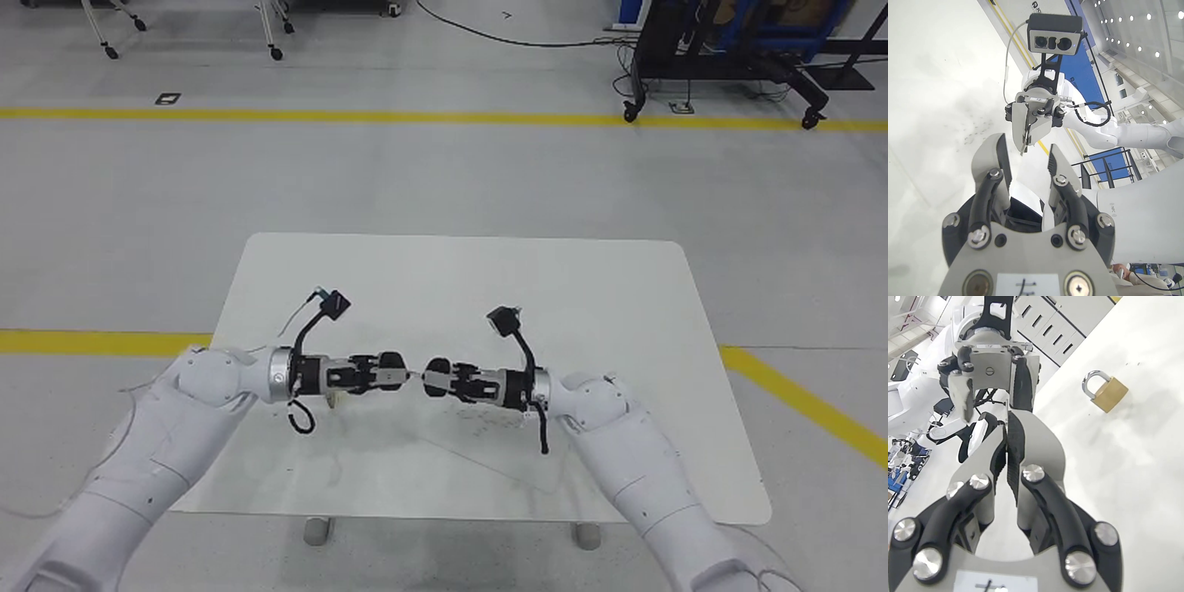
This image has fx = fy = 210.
Prompt: Estimate the camera's range to the brass padlock at <1108, 393>. (in mm)
Response: 308

Prompt: Looking at this photo, what's the depth of point <1165, 557> in mm?
Response: 187

Prompt: Report the depth value at point <1140, 427>. (in mm)
Response: 268

